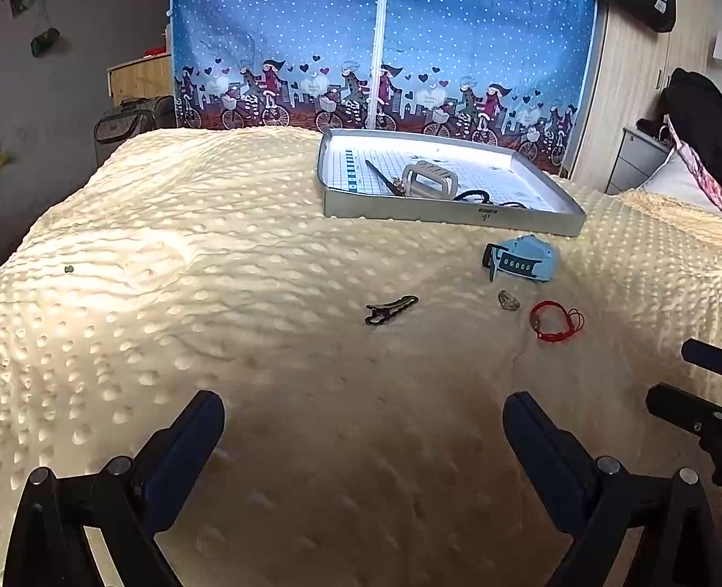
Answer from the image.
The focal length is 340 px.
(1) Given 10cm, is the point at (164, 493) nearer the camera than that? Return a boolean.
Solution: true
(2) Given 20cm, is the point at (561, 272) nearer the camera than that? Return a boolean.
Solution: false
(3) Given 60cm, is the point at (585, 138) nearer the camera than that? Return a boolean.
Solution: false
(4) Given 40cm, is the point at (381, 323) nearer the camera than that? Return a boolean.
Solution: true
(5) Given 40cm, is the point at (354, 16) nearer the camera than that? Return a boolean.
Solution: false
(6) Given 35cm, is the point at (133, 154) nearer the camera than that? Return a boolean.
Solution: false
